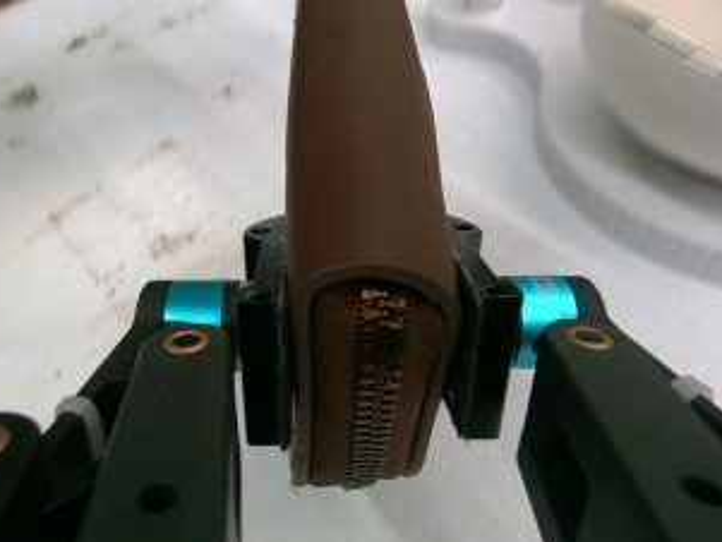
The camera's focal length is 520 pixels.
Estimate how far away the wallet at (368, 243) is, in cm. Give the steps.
Real size ~ 2.9 cm
Endpoints: (286, 243), (452, 243)
Size in pixels = 452 - 286 = 166 px
Distance = focal length * real size / size in pixels = 520 * 2.9 / 166 = 9.1 cm
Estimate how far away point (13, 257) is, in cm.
25.2
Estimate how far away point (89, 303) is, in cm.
22.2
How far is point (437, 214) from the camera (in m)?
0.093
